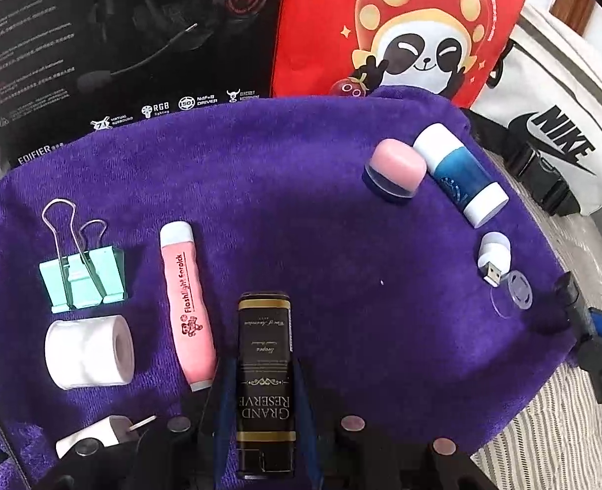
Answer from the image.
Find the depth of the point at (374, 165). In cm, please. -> 17.9
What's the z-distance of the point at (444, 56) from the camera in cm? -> 20.7
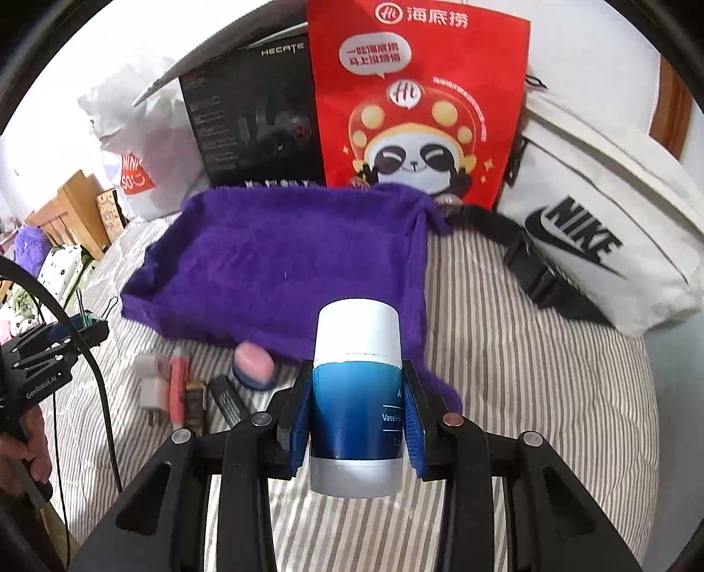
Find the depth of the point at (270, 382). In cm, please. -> 19.9
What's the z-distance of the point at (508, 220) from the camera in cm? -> 28.4
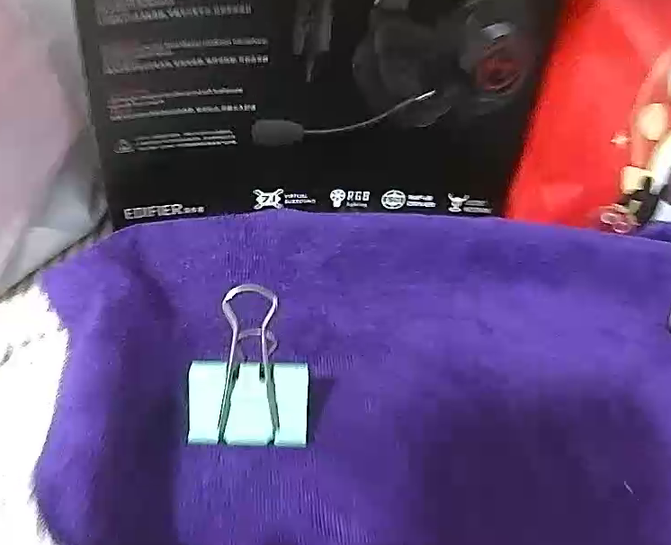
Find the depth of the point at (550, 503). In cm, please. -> 17.7
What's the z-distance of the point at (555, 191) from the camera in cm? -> 27.3
